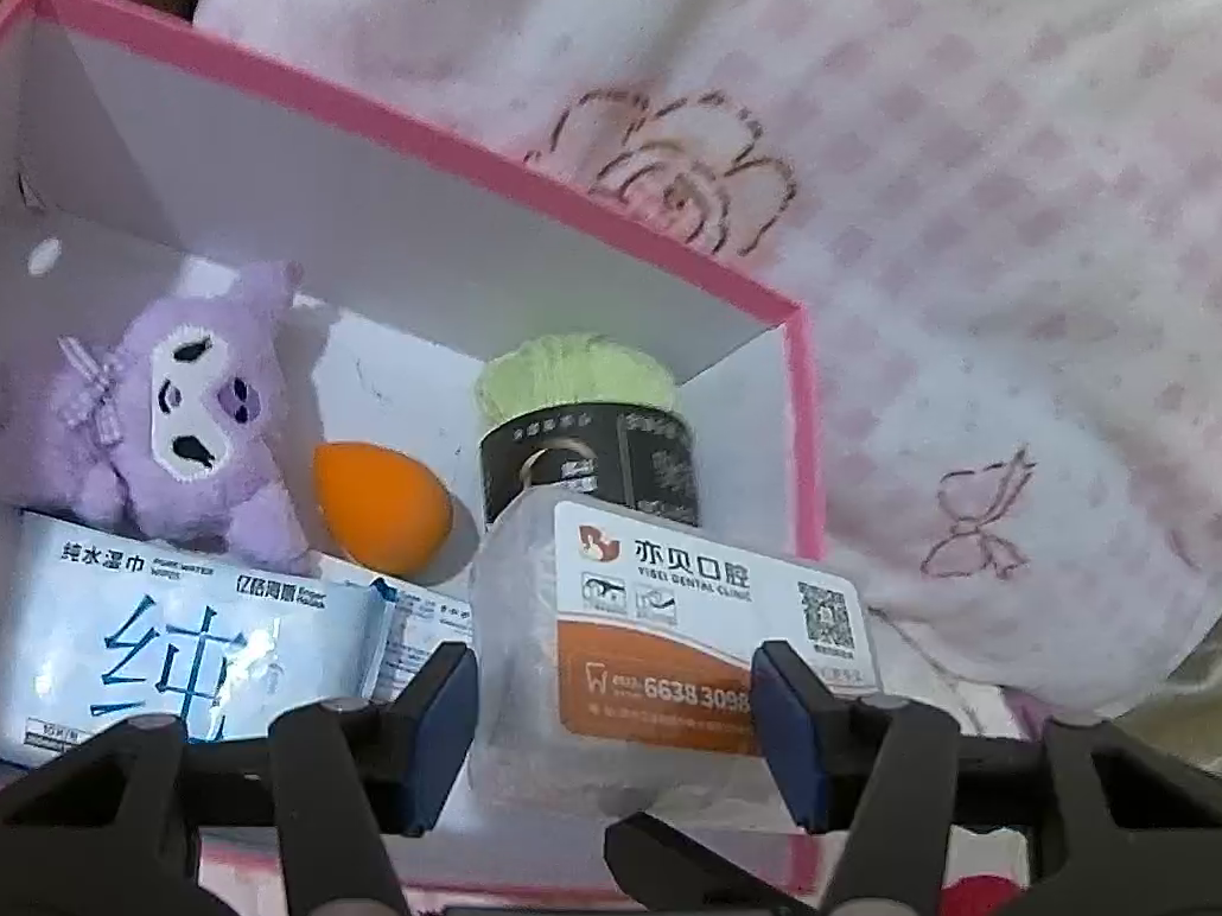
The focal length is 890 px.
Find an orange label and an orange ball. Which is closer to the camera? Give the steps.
Orange label: at (628, 682), depth ≈ 14.7 cm
Orange ball: at (383, 506), depth ≈ 27.9 cm
Depths: 14.7 < 27.9
Answer: orange label
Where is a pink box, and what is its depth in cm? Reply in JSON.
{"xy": [146, 158], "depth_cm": 24.8}
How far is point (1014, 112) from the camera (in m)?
0.28
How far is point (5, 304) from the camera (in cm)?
24.9
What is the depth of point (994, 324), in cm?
34.2
